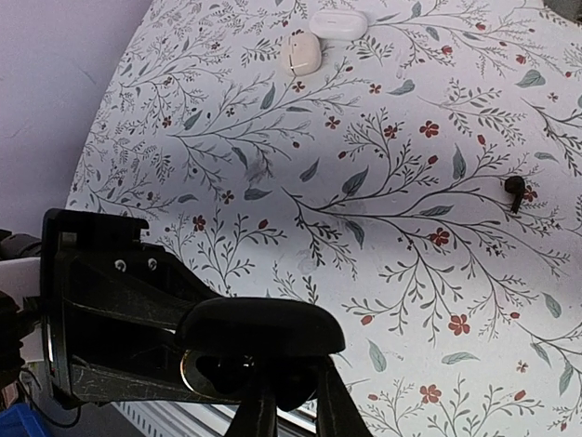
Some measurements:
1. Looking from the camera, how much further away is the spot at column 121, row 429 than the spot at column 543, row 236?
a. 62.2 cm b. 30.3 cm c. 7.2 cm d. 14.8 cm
d
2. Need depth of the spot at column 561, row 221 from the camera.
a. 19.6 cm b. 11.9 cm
a
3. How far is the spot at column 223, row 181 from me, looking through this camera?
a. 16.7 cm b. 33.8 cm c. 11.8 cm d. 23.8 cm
b
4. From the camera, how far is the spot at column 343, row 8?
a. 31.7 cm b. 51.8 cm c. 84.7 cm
a
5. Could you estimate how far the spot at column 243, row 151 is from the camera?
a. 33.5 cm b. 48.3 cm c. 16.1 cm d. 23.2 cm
a
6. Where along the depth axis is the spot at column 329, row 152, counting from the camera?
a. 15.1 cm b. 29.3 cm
b
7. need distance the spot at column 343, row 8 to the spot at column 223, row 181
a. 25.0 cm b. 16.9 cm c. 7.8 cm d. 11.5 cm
a
